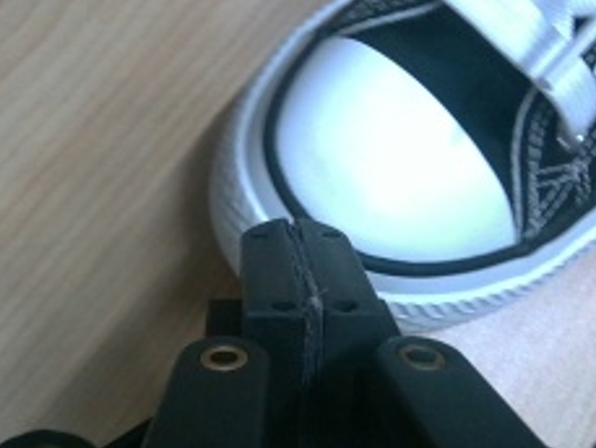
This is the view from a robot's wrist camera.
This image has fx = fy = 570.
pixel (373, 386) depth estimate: 3 inches
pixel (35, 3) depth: 7 inches
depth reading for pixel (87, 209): 6 inches
